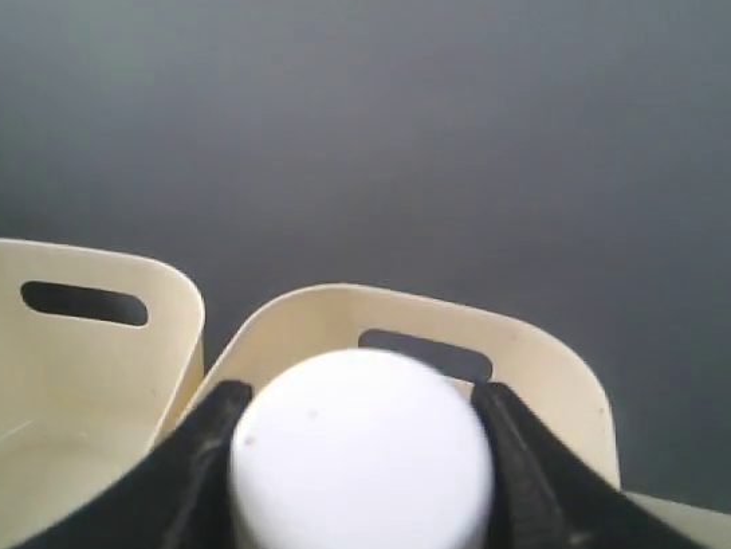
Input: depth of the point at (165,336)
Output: roughly 37.7 centimeters
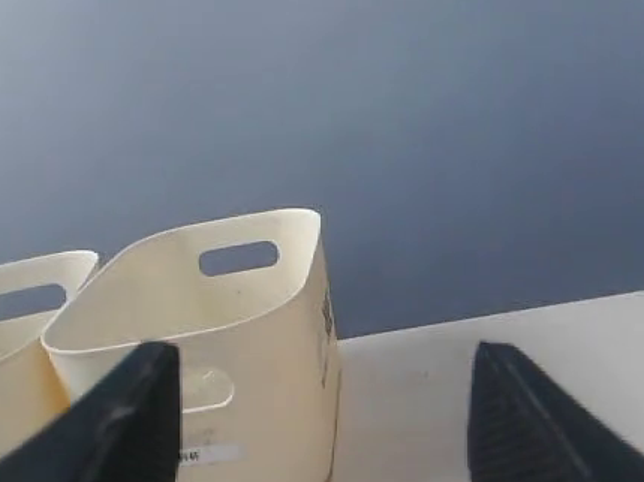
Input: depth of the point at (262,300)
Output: roughly 68.0 centimeters
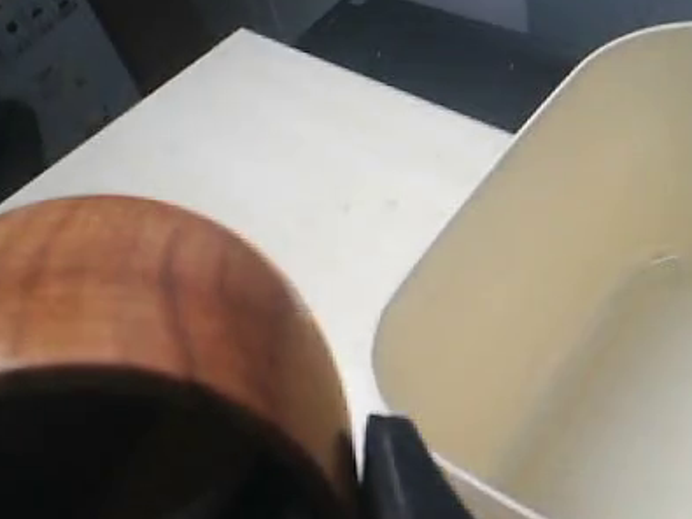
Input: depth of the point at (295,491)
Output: roughly 9.3 centimeters
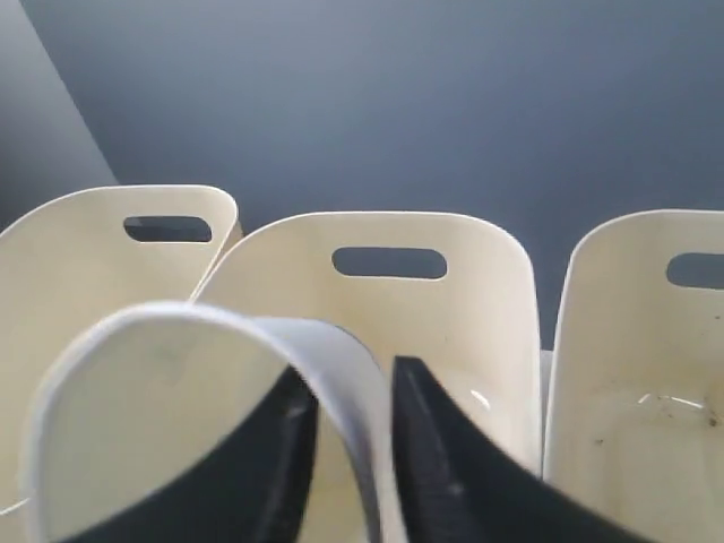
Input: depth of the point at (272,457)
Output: roughly 7.9 centimeters
